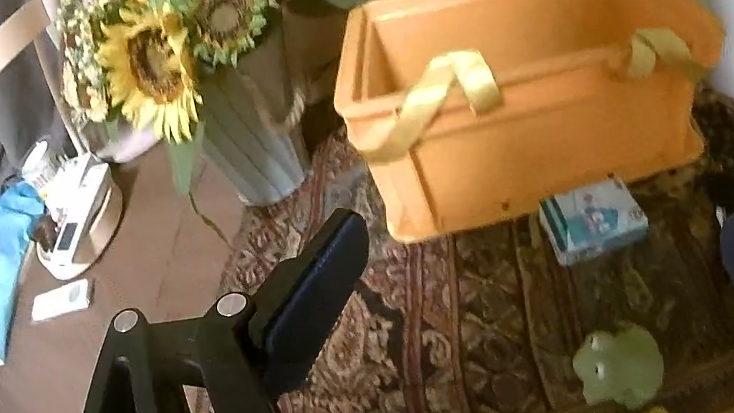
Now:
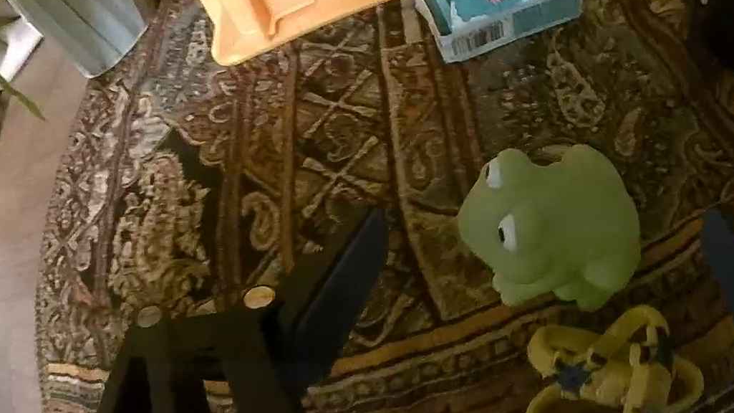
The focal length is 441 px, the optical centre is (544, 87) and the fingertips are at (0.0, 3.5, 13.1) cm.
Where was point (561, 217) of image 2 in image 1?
[624, 363]
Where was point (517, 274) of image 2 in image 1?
[599, 390]
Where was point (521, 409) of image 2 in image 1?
out of view
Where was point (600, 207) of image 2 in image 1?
[644, 359]
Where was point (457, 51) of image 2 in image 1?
[568, 259]
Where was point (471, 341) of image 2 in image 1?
out of view
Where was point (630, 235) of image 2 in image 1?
[658, 373]
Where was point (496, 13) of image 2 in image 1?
[594, 240]
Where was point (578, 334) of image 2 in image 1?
out of view
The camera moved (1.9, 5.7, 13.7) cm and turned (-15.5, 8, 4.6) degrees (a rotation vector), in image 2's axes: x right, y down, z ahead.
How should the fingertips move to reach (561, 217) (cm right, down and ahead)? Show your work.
In image 1: (624, 363)
Lens distortion: too large to triangulate
Estimated depth ≈ 12.0 cm
Right of the camera ≈ 0.5 cm
Down from the camera ≈ 3.7 cm
Offset = (right, down, depth) − fingertips = (0.5, 3.7, 12.0) − (0.0, 3.5, 13.1) = (0.5, 0.2, -1.1) cm
If I closed now, would that point be between the fingertips? yes
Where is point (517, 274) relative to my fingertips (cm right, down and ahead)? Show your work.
In image 1: (599, 390)
Lens distortion: too large to triangulate
Estimated depth ≈ 11.3 cm
Right of the camera ≈ -0.7 cm
Down from the camera ≈ 5.1 cm
Offset = (right, down, depth) − fingertips = (-0.7, 5.1, 11.3) − (0.0, 3.5, 13.1) = (-0.7, 1.6, -1.8) cm
If I closed now, would that point be between the fingertips? maybe
